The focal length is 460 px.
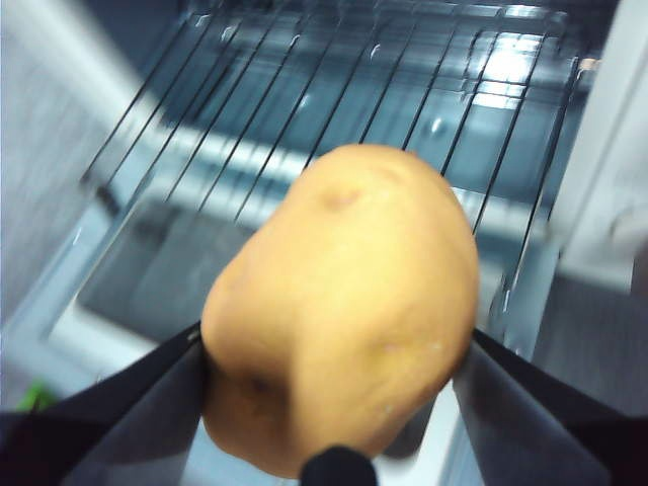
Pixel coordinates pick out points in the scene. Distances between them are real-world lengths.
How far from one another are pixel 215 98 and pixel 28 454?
1.023ft

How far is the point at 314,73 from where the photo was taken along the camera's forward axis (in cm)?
32.9

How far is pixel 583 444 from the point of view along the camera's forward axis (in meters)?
0.075

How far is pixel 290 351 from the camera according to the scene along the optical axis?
8.9cm

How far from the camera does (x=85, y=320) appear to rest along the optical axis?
319 mm

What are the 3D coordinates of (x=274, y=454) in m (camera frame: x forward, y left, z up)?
(0.098, 0.012, -0.045)

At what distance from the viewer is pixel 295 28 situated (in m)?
0.324

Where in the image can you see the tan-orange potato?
[344,305]

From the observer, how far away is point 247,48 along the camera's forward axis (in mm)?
342

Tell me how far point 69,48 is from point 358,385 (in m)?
0.266

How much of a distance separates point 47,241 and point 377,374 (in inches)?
14.23

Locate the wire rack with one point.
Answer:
[334,91]

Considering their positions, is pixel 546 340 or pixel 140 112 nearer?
pixel 546 340

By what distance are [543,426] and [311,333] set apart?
0.154 ft

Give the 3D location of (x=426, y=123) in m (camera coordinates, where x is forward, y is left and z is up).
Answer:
(0.301, -0.062, 0.078)

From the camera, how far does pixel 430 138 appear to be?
29.6 centimetres

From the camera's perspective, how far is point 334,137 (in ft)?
1.024

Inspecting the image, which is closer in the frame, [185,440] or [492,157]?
[185,440]
